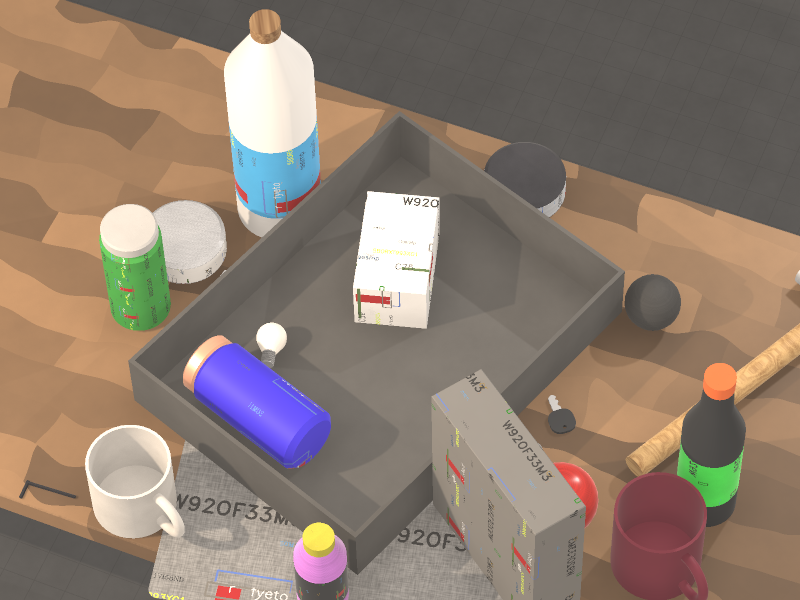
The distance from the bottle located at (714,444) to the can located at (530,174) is forty-four centimetres.
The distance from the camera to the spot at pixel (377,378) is three hundred thirty-two centimetres.
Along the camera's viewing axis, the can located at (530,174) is three hundred forty-two centimetres out.
